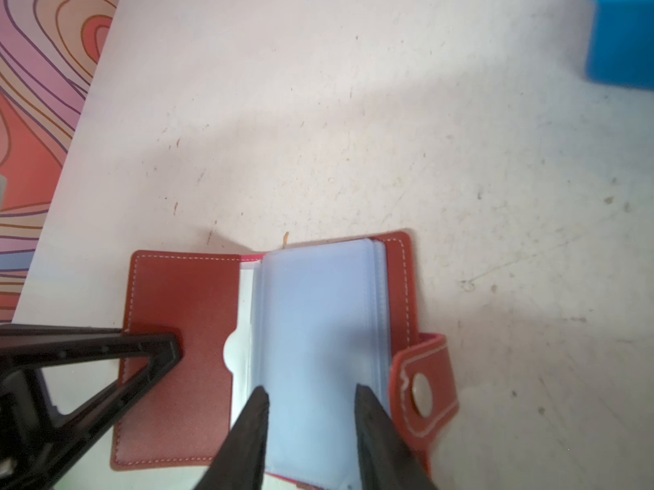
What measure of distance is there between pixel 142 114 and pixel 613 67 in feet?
1.209

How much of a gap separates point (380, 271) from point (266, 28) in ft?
0.694

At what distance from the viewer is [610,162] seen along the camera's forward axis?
102 millimetres

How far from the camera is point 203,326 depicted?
0.150 metres

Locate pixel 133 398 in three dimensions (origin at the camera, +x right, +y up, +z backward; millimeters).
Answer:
(-94, -70, -128)

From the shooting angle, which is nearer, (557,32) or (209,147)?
(557,32)

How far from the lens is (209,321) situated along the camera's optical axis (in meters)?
0.151

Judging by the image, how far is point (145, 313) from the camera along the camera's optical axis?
0.466 ft

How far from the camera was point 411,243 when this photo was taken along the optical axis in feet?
0.413

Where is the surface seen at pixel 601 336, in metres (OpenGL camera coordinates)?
(0.086, -0.027, -0.093)

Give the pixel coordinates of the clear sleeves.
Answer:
(314, 313)

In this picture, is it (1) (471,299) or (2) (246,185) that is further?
(2) (246,185)

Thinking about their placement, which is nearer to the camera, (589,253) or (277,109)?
(589,253)

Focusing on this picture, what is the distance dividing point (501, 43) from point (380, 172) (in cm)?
7.3

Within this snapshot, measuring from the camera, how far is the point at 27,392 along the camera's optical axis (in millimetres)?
108

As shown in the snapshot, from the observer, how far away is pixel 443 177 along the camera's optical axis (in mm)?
126

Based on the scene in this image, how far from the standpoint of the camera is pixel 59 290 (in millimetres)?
299

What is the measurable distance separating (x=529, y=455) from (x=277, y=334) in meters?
0.104
